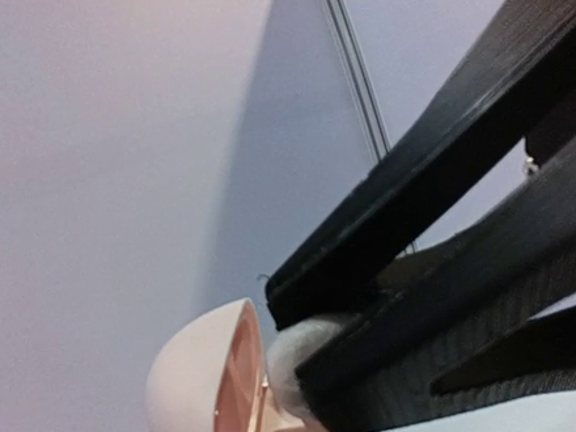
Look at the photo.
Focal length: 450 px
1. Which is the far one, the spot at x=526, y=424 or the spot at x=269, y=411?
the spot at x=526, y=424
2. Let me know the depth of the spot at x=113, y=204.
501 mm
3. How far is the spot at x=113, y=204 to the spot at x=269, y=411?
475 mm
